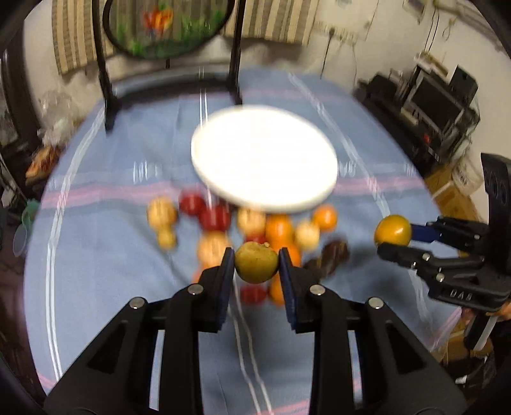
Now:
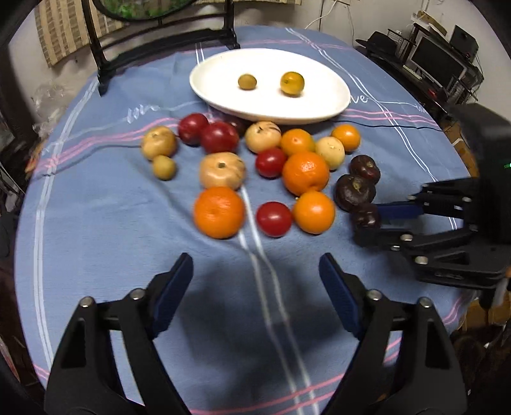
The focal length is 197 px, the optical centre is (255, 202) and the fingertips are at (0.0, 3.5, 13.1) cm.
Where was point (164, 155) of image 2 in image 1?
[166, 228]
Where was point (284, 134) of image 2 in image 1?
[269, 224]
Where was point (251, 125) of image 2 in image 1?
[242, 209]
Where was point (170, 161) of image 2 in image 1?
[172, 236]
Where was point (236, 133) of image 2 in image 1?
[228, 218]
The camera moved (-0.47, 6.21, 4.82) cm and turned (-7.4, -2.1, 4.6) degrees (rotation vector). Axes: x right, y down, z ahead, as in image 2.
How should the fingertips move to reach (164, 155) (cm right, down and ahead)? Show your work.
In image 1: (166, 228)
Lens distortion: too large to triangulate
Estimated depth: about 20.1 cm
Right of the camera: about -10.2 cm
Down from the camera: about -5.2 cm
Offset = (right, down, depth) - fingertips = (-10.2, -5.2, 20.1) - (0.0, 3.5, 13.1) = (-10.2, -8.7, 7.0) cm
Is that point where the fingertips would close? no
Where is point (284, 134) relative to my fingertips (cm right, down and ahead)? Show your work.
In image 1: (269, 224)
Lens distortion: small
Without the rotation = (269, 224) rotated by (7.4, 2.1, -4.6) degrees = (277, 197)
Shift in y = 197 - 134 = 63 px
Pixels from centre = 197 - 202 = -5 px
Depth = (focal length * move down - pixels from centre * move ahead) / shift = (197 * 6.21 - (-5) * 4.82) / 63 = (1223.37 - (-24.1)) / 63 = 1247.47 / 63 = 19.8 cm
Right of the camera: about 3.1 cm
Down from the camera: about -7.2 cm
Offset = (right, down, depth) - fingertips = (3.1, -7.2, 19.8) - (0.0, 3.5, 13.1) = (3.1, -10.7, 6.7) cm
Is that point where the fingertips would close? no
